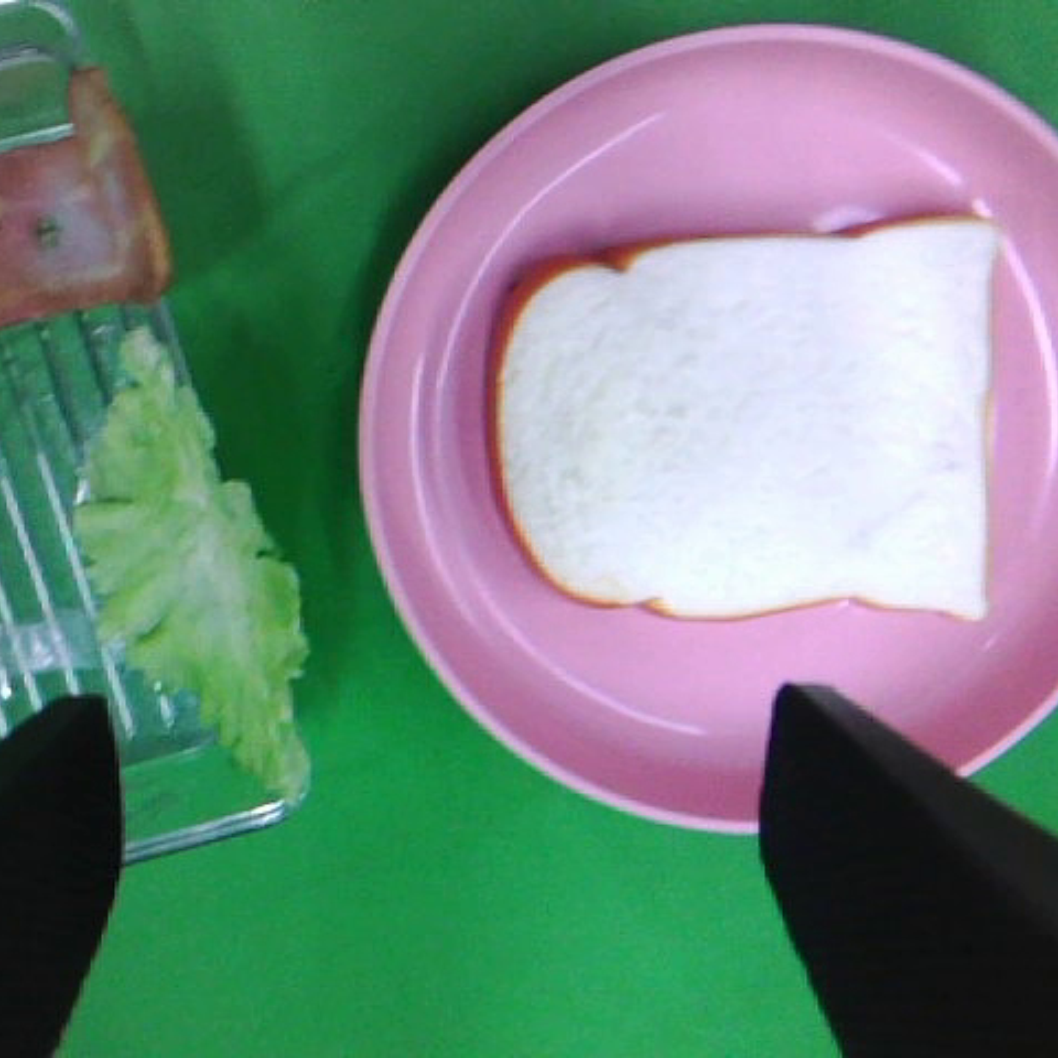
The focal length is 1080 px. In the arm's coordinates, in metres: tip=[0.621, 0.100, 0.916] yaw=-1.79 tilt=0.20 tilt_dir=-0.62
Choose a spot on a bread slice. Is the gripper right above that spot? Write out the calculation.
Bread slice: pixel (752, 422)
Going straight down, the gripper lands at: (379, 499)
Offset right in the picture ≈ 0.095 m
Offset up in the picture ≈ 0.020 m
Picture right, in the arm's axes = (cos(yaw), sin(yaw)) = (cos(-1.79), sin(-1.79)) = (-0.217, -0.976)
Picture up, in the arm's axes = (-sin(yaw), cos(yaw)) = (0.976, -0.217)
Move = offset right * picture right + offset up * picture up = 0.095 * (-0.217, -0.976) + 0.020 * (0.976, -0.217) = (-0.001, -0.097) m
New position = tip + move = (0.621, 0.100) + (-0.001, -0.097) = (0.620, 0.003) m
Length of the move = sqrt((-0.001)^2 + (-0.097)^2) = 0.097 m
Lined up (within 0.02 m)? 0.097 >= 0.02, so no
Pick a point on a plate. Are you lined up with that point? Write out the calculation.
Plate: pixel (424, 441)
Going straight down, the gripper lands at: (379, 499)
Offset right in the picture ≈ 0.013 m
Offset up in the picture ≈ 0.012 m
Picture right, in the arm's axes = (cos(yaw), sin(yaw)) = (cos(-1.79), sin(-1.79)) = (-0.217, -0.976)
Picture up, in the arm's axes = (-sin(yaw), cos(yaw)) = (0.976, -0.217)
Move = offset right * picture right + offset up * picture up = 0.013 * (-0.217, -0.976) + 0.012 * (0.976, -0.217) = (0.009, -0.015) m
New position = tip + move = (0.621, 0.100) + (0.009, -0.015) = (0.630, 0.085) m
Length of the move = sqrt(0.009^2 + (-0.015)^2) = 0.017 m
Lined up (within 0.02 m)? 0.017 < 0.02, so yes
